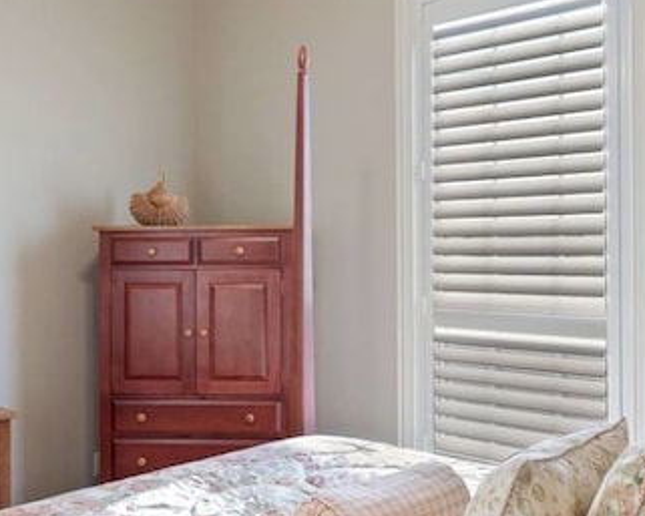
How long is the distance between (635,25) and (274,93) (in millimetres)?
1627

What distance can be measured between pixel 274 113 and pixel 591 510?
9.31ft

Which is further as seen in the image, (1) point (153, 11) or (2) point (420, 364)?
(1) point (153, 11)

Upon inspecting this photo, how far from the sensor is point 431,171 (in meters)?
3.24

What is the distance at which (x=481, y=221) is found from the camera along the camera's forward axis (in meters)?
3.12

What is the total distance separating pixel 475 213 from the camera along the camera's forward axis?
313cm

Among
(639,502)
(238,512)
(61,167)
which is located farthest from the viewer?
(61,167)

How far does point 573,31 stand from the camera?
9.49 feet

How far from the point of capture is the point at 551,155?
294 centimetres

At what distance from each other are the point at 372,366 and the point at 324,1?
164 cm

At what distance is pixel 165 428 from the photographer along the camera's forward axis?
3221mm

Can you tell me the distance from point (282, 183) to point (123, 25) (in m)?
1.08

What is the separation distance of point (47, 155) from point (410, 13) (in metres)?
1.67

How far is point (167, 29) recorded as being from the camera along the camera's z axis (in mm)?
3935

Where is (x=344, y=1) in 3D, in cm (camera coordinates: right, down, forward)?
(9, -113, 349)

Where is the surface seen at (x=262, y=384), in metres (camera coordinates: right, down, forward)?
(-0.25, 0.51, 3.21)

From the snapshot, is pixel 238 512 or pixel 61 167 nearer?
pixel 238 512

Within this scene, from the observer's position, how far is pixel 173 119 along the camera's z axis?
13.0ft

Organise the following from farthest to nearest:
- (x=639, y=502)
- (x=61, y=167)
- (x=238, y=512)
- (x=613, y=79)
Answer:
1. (x=61, y=167)
2. (x=613, y=79)
3. (x=238, y=512)
4. (x=639, y=502)

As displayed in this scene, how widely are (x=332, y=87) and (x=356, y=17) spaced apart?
1.04ft

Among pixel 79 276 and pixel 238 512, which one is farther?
pixel 79 276

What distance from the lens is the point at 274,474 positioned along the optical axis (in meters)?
2.07

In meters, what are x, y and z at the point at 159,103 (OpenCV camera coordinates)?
(-0.82, -0.77, 3.89)
